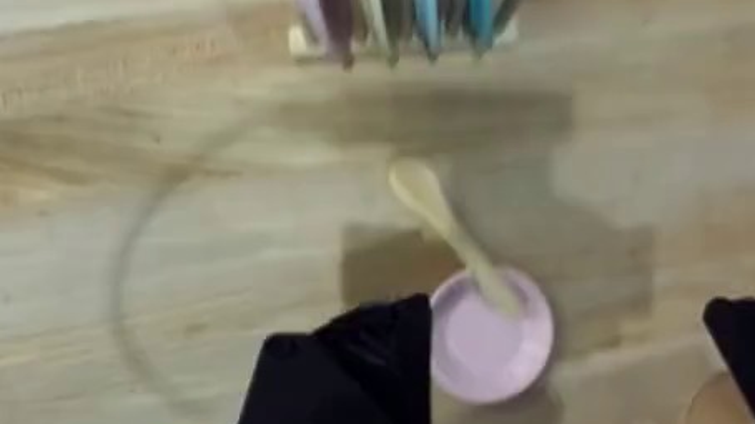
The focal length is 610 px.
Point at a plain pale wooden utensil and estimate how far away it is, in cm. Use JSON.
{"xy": [411, 177], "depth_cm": 35.6}
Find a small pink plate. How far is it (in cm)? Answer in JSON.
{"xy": [493, 348], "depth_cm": 36.2}
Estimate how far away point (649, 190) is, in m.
0.374
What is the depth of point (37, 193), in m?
0.333
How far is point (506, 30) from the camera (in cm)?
34.0
